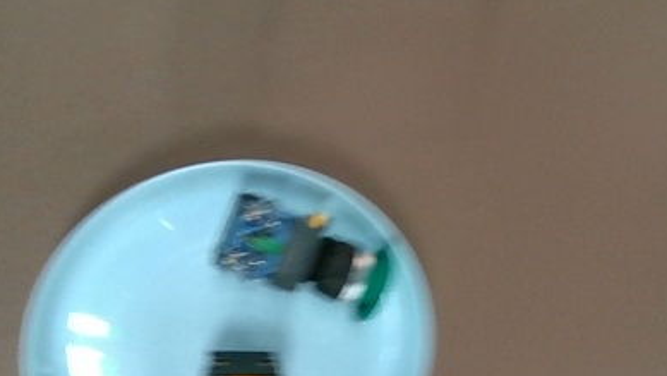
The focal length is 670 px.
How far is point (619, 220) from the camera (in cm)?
36.8
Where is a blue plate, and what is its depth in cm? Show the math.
Pixel: (131, 309)
Opposite edges: (21, 346), (432, 346)
Span in pixels = 432 - 21 = 411 px
Real span: about 18.6 cm
Distance = focal length * real span / span in pixels = 670 * 18.6 / 411 = 30.3 cm
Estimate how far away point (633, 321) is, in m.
0.39
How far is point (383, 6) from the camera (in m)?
0.30
